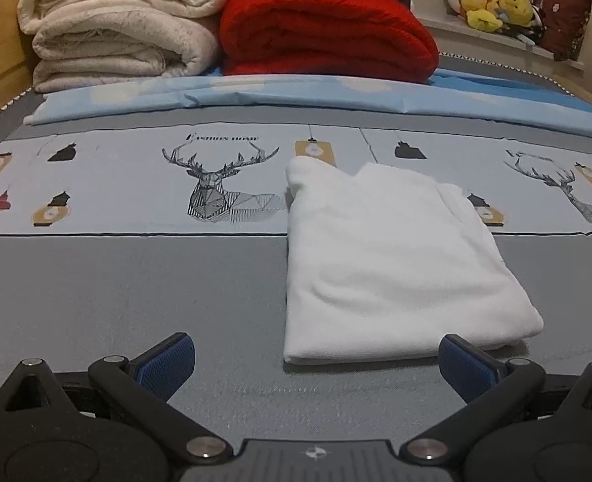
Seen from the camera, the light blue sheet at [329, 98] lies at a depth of 29.8 inches.
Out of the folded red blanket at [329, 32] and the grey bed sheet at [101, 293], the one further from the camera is the folded red blanket.
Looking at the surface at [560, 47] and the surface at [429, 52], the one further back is the surface at [560, 47].
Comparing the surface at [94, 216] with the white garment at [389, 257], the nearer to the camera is the white garment at [389, 257].
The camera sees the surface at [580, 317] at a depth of 13.2 inches.
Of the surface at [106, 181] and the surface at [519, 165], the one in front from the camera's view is the surface at [106, 181].
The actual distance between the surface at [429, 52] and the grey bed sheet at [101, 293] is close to 36.5 inches.
